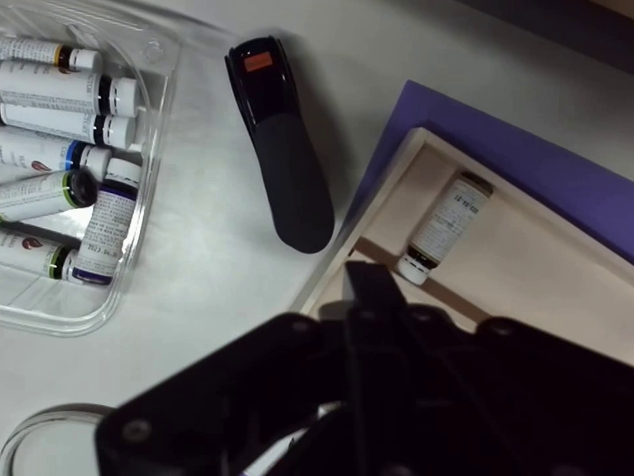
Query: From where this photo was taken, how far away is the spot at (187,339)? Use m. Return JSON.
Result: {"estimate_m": 0.343}
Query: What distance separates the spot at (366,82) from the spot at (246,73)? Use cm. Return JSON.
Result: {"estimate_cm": 9.0}
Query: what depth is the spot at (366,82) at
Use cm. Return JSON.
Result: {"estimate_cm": 31.8}
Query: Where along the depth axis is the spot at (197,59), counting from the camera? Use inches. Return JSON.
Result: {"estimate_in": 12.0}
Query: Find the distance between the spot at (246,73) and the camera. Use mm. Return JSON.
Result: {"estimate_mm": 264}
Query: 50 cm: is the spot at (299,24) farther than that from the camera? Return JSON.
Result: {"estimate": false}
